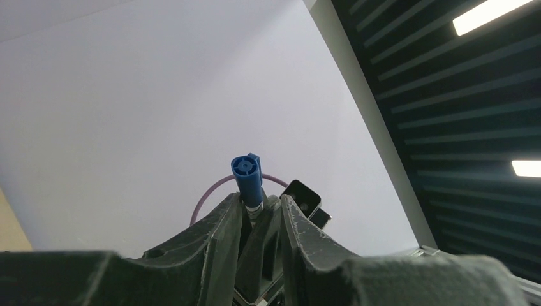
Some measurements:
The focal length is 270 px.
Camera distance of pixel (172,152)? Answer: 0.729 m
Identify whichever of pixel (350,22) and pixel (126,52) lies farther from the camera. Answer: pixel (350,22)
How long would a straight line from pixel (126,52) to pixel (350,22) be? Answer: 2.105 m
Figure out whether pixel (486,250) or pixel (325,127) is nearer the camera. Answer: pixel (325,127)
Tell me how far into the scene pixel (207,23) sits, measured from the camera. Answer: 0.771 m
